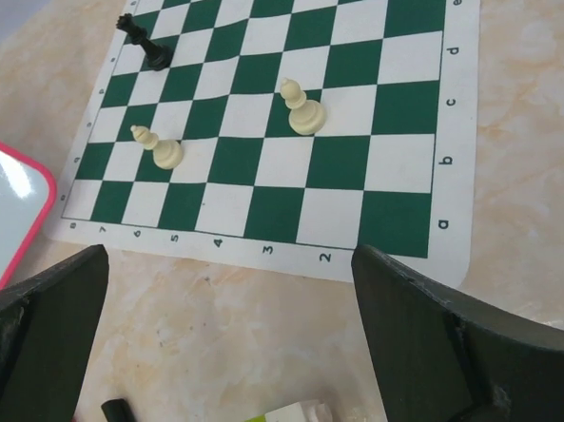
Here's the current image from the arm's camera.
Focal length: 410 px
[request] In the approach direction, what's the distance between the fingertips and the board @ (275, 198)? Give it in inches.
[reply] About 3.7 inches
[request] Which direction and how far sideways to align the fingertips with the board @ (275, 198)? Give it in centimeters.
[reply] 2.7 centimeters right
